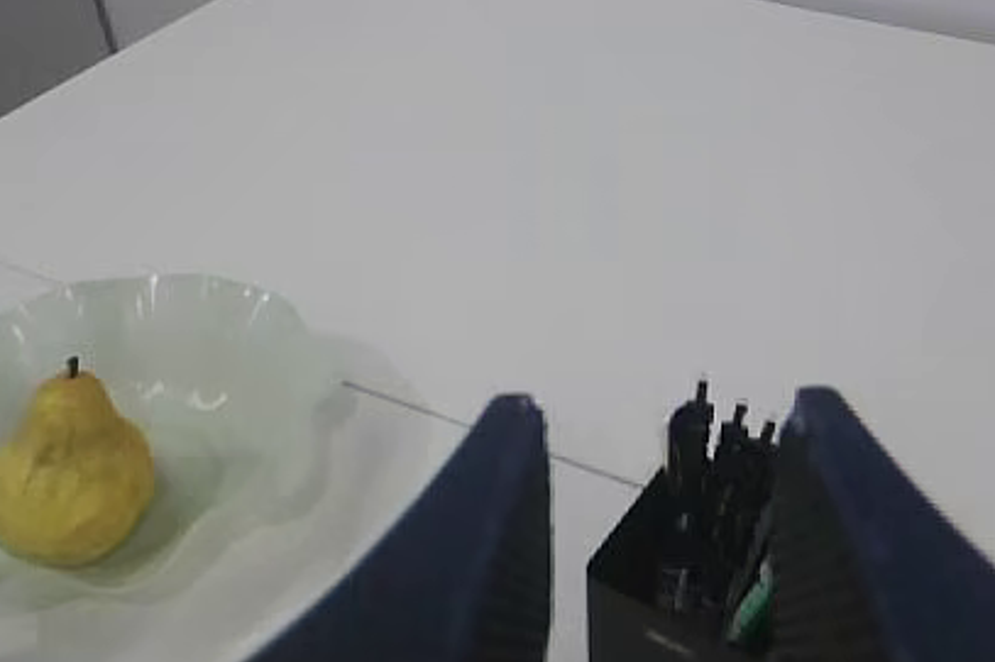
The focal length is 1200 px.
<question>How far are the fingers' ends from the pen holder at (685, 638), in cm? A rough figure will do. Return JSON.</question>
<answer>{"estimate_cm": 34}</answer>
